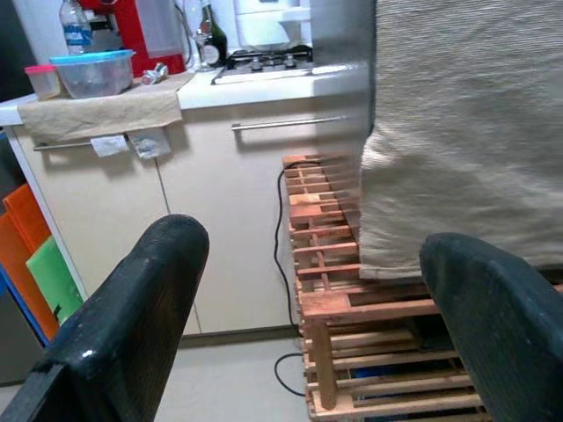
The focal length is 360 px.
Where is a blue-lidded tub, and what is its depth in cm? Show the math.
Pixel: (92, 72)
Edge pixels: (60, 78), (132, 71)
Size in pixels = √((132 − 60)² + (78 − 71)²) = 72 px
Real size ≈ 15.3 cm
Distance = focal length × real size / size in pixels = 360 × 15.3 / 72 = 76.5 cm
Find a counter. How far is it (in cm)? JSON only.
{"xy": [204, 93], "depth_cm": 74.2}
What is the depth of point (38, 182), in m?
0.832
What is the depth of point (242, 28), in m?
0.992
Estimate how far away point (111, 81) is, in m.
0.748
